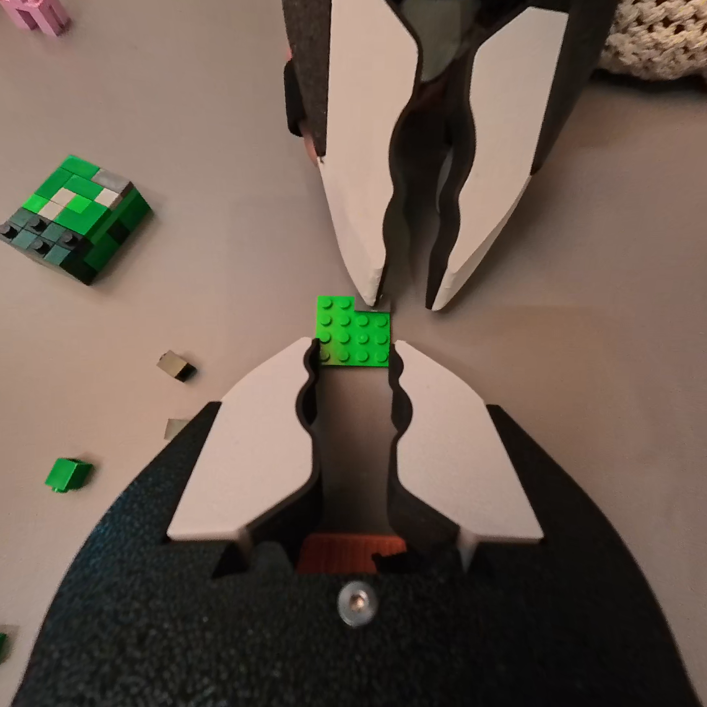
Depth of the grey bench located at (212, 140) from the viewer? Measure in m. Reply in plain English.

Estimated at 0.183 m.

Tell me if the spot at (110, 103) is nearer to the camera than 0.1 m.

no

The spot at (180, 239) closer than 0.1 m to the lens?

no

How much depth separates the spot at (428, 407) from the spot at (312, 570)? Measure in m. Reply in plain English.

Just about 0.024 m.

